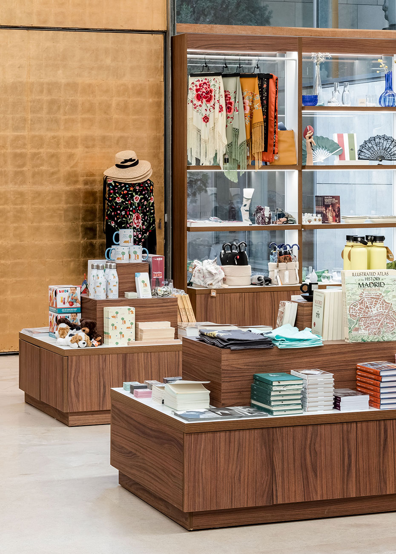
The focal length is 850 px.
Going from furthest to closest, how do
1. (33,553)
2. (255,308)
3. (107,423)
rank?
(255,308) → (107,423) → (33,553)

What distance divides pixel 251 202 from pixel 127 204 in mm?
1208

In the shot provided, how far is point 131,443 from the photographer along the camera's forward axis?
4074 millimetres

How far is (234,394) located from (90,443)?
1.54 meters

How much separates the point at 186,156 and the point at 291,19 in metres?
1.85

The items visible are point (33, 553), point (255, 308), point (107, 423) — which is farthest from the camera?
point (255, 308)

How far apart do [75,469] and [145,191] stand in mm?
4019

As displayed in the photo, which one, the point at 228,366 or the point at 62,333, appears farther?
the point at 62,333

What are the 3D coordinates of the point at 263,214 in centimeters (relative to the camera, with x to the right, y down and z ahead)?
(64, -61, 832)

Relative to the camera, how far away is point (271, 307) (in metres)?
7.96

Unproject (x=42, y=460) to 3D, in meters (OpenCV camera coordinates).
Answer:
(-0.86, 1.02, 4.74)

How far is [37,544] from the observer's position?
11.5ft

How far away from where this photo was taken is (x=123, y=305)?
5.93 meters

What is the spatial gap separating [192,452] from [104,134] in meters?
5.43

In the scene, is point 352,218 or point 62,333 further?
point 352,218

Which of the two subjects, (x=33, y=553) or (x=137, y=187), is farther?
(x=137, y=187)

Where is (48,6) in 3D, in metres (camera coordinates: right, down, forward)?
(-1.44, -2.60, 8.19)

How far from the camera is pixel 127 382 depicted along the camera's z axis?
171 inches

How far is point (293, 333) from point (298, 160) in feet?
15.0

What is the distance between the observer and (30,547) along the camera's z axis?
11.4 feet

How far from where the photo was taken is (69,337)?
566 centimetres

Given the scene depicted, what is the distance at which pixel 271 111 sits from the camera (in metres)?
8.07

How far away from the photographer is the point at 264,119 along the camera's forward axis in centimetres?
804
